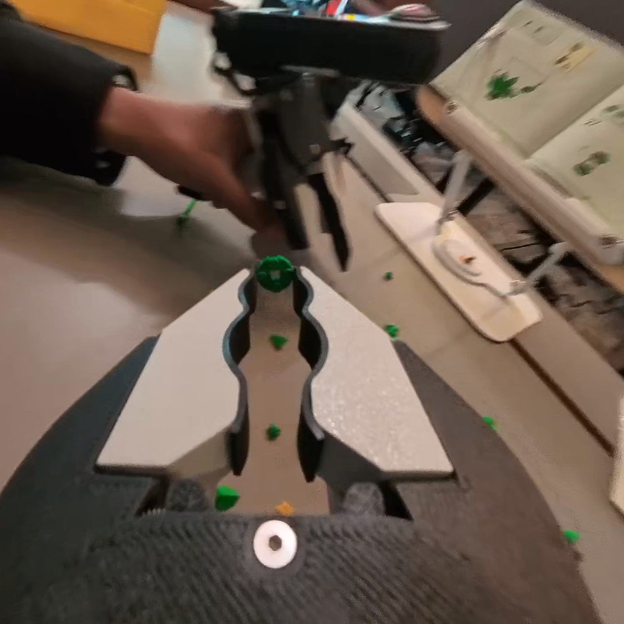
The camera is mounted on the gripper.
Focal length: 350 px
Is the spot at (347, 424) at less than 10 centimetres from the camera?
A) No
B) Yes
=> B) Yes
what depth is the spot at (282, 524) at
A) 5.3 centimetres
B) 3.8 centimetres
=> A) 5.3 centimetres
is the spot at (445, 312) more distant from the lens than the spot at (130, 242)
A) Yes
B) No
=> A) Yes
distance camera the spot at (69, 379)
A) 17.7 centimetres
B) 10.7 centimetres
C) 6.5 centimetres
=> A) 17.7 centimetres
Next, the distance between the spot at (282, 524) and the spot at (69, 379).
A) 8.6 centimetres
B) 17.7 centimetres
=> B) 17.7 centimetres
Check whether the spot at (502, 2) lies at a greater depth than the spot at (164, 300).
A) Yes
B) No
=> A) Yes
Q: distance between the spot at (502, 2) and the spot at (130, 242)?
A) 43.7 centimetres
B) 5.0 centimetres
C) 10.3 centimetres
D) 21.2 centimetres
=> A) 43.7 centimetres
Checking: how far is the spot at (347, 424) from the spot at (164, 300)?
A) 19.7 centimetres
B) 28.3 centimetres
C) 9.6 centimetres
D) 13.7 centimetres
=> A) 19.7 centimetres
